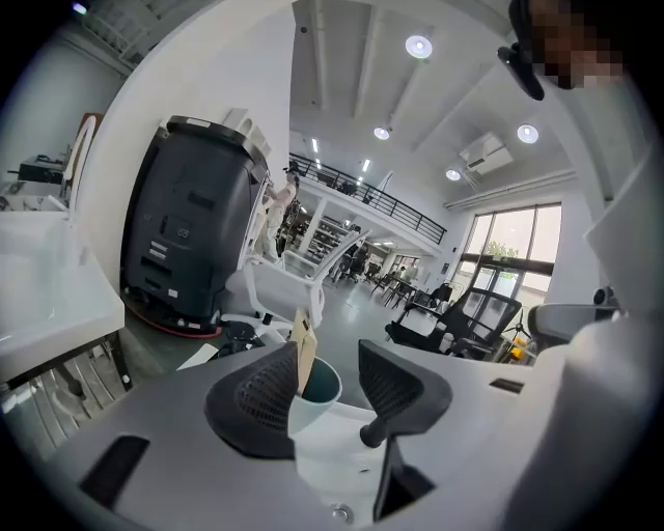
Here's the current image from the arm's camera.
camera depth of the surface at 462,179 (cm): 425
depth order the surface at 210,169 vs the surface at 443,203 - farther: surface at 443,203
foreground pick, the surface at 320,188 vs the surface at 372,245: surface at 320,188
more distant: the surface at 334,239 or the surface at 231,225: surface at 334,239
